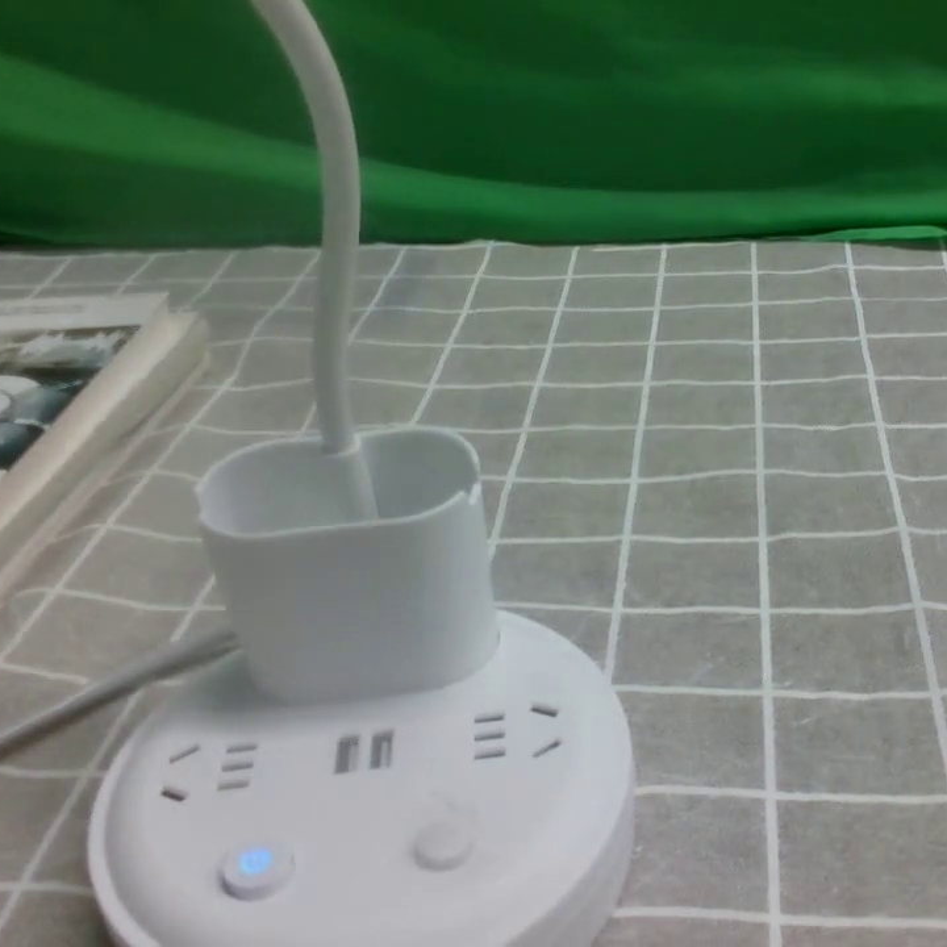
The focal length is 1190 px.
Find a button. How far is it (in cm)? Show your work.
Pixel: (258, 866)
Endpoints: (221, 877), (293, 865)
Span in the image = √((293 − 221)² + (877 − 865)²) = 73 px
Physical span ≈ 1.6 cm
Distance = focal length × physical span / span in the image = 1190 × 1.6 / 73 = 26.1 cm
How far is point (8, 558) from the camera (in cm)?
40.8
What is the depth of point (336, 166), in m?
0.265
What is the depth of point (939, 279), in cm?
57.0
